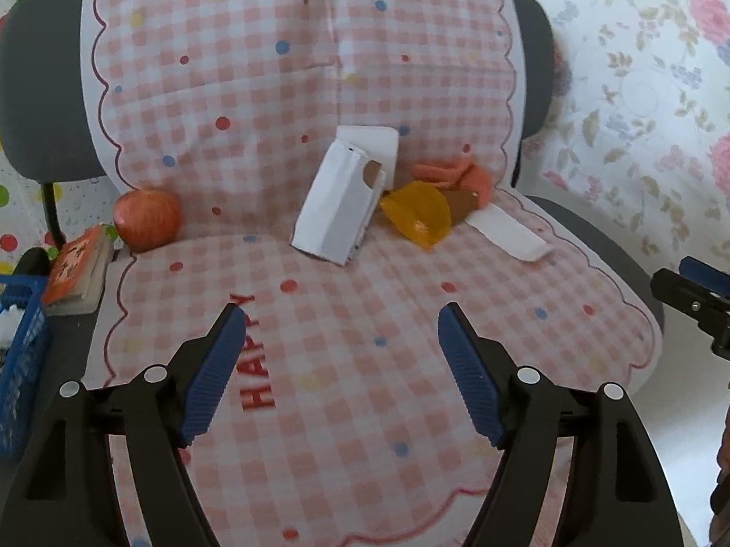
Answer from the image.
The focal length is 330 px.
The pink checked cover @ column 337, row 341 doesn't move. Which way, right or left, does the flat white packet need to travel in the image to reach it?
left

To put the book where the white carton @ column 342, row 205 is, should it go right or left in the photo?
right

In the photo, does the amber plastic cup lie right or left of the red-orange fruit @ column 147, row 218?
right

The white carton @ column 342, row 205 wider than 20 centimetres? (yes/no)
no

Using the pink checked cover @ column 337, row 341 as the origin, is the amber plastic cup up or down along the image's vertical axis?
up

To reach where the pink checked cover @ column 337, row 341 sits, must the amber plastic cup move closer to the camera or farther from the camera?
closer

